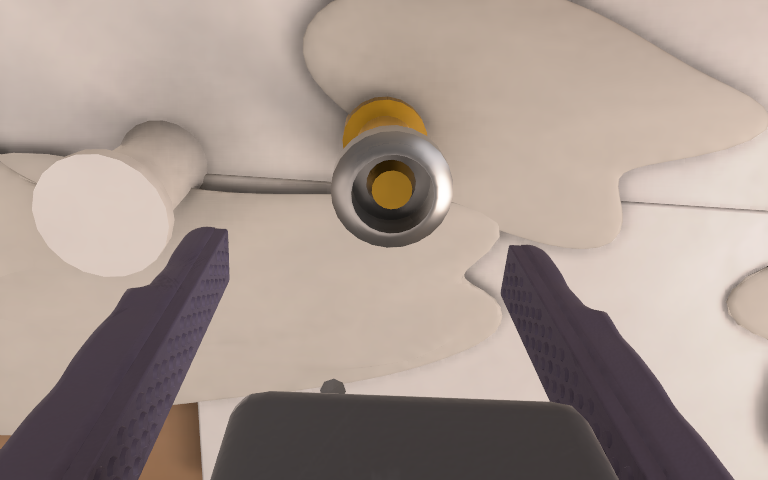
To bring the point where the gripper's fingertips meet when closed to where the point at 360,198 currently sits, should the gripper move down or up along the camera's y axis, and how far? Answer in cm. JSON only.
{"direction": "up", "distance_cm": 2.4}

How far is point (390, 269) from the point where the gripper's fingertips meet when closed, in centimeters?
16.6

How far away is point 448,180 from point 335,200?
0.045 m

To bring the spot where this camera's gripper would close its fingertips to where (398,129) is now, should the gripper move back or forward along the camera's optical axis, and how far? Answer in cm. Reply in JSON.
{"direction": "forward", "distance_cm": 4.7}

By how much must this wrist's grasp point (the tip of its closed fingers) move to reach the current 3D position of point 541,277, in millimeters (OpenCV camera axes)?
(45, 3, -21)

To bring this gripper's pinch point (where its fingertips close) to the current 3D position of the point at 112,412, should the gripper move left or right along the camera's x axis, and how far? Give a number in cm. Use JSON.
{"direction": "left", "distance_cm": 3.9}

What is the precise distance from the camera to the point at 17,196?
1.012ft

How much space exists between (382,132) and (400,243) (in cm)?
4.6

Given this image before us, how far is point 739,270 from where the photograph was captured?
35.3 cm

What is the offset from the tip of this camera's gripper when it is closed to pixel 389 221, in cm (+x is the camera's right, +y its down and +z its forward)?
(0.7, -1.4, 6.8)

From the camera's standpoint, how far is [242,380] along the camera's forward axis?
367 millimetres

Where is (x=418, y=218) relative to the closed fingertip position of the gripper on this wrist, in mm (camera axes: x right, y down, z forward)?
(18, -15, 60)

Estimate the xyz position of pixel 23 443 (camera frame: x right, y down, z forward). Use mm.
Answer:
(-52, 30, 83)

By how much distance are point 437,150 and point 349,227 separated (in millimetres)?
46

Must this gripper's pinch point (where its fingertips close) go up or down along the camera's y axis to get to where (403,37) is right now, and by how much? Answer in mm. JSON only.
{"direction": "up", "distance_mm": 106}

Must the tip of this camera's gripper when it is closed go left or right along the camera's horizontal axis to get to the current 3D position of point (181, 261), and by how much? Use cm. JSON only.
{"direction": "left", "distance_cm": 4.5}

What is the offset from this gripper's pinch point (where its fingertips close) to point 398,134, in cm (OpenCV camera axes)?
(1.0, -4.6, 4.4)

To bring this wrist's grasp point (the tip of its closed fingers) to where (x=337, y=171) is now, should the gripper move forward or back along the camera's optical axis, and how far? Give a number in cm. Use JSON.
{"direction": "forward", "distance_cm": 4.9}

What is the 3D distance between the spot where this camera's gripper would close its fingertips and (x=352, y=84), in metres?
0.149

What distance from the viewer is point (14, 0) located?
0.919 feet
